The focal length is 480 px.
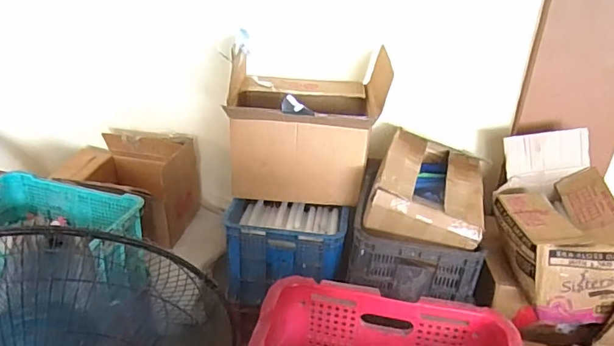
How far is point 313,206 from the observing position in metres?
1.674

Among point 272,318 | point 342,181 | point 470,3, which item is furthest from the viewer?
point 470,3

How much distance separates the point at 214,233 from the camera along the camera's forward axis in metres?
2.131

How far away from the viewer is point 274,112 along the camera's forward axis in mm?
1351

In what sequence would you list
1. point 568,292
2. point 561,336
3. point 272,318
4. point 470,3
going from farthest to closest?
point 470,3, point 561,336, point 568,292, point 272,318

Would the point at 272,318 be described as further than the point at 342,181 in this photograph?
No

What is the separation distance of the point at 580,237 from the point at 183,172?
140.9 cm

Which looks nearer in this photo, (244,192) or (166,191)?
(244,192)

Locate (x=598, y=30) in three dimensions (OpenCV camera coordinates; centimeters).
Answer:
(93.0, -45.6, 154.1)

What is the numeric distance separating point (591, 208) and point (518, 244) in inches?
11.49

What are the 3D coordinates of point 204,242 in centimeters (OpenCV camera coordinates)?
(-43.5, 29.6, 204.8)

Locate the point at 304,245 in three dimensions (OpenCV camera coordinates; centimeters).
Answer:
(-0.8, 21.5, 144.1)

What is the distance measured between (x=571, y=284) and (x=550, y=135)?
0.556 metres

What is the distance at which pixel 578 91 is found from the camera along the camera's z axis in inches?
63.08

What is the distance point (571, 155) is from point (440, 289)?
0.650 meters

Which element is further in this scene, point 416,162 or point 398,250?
point 416,162

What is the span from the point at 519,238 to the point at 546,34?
729 millimetres

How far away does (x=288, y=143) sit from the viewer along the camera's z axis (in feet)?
4.974

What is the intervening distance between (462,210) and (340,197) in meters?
0.389

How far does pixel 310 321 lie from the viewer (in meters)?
0.785

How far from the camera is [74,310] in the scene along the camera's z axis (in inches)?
47.30

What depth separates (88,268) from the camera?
1251 mm

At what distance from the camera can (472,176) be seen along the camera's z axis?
1.572 metres
